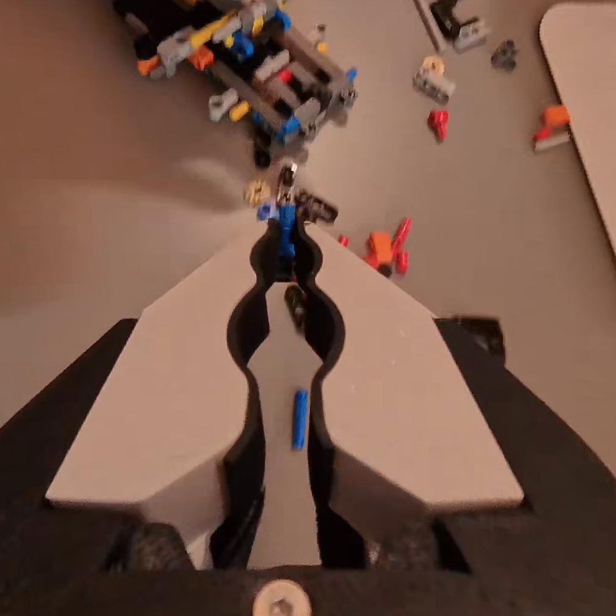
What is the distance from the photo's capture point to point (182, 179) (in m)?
0.229

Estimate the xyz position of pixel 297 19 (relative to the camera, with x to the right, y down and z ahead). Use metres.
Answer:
(-0.007, -0.163, 0.264)

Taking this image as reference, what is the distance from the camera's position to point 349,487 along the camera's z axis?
73 mm

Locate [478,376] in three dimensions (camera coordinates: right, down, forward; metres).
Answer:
(0.028, 0.011, 0.085)

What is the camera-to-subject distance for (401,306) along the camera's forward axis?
0.326ft

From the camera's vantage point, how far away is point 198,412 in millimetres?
76

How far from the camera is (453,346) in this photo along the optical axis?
90 mm

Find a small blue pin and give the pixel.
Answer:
[286, 229]

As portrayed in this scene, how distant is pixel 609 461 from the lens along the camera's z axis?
0.812 ft

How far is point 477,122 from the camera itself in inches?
10.85

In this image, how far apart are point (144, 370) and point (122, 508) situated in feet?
0.080

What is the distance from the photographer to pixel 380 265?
9.36 inches
